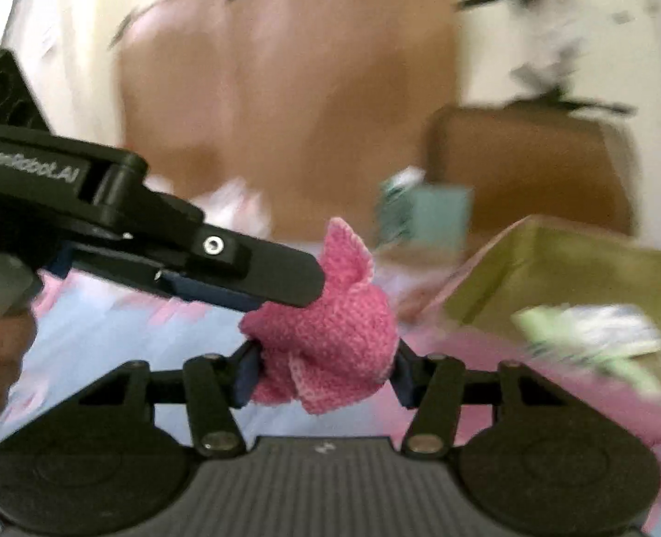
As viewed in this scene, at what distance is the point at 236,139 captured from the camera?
0.596 m

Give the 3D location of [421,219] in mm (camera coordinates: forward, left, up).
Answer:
(389, -107, 58)

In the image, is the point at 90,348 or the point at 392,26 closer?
the point at 90,348

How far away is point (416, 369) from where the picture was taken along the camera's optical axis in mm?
95

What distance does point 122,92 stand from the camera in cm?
67.6

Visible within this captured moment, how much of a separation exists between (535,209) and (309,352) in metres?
0.398

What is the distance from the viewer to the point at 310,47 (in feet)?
1.559

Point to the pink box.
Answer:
[563, 258]

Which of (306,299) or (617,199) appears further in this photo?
(617,199)

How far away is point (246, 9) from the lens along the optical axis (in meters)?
0.492

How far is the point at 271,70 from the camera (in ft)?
1.702

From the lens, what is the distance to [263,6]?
1.568 ft

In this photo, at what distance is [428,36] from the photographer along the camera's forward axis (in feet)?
1.246

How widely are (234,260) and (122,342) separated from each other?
222 millimetres

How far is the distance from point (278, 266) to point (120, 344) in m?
0.220

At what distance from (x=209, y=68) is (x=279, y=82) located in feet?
0.576

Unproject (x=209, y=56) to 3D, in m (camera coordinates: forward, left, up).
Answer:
(0.556, 0.241, 0.421)
